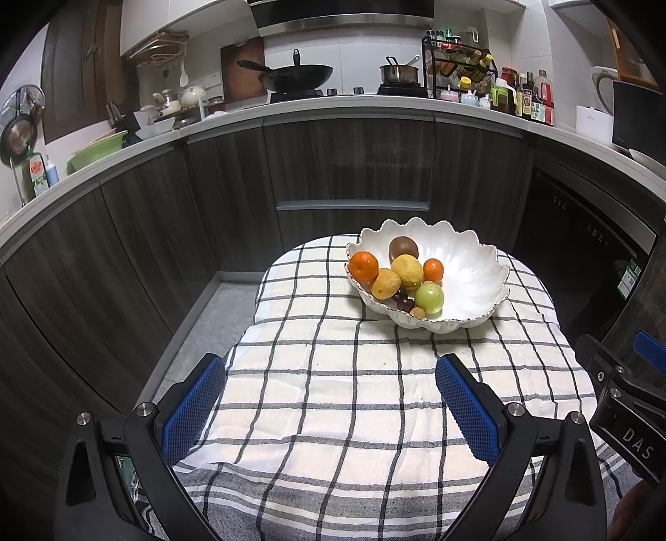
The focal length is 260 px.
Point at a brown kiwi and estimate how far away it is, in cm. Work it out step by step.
Position in the image: (401, 245)
Edge pixels: (388, 250), (416, 245)
Size in the image = sqrt((416 - 388)**2 + (250 - 245)**2) = 28 px
Actual size ~ 5.4 cm
Distance = focal length * actual size / size in the image = 260 * 5.4 / 28 = 50.1 cm
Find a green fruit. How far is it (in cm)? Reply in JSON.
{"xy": [428, 297], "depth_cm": 36.2}
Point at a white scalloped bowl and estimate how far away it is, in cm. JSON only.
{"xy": [475, 280], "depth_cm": 42.1}
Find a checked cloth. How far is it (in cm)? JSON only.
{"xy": [329, 434], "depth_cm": 25.5}
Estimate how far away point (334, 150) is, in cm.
80.5
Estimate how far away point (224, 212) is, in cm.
101.5
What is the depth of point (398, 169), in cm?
81.6
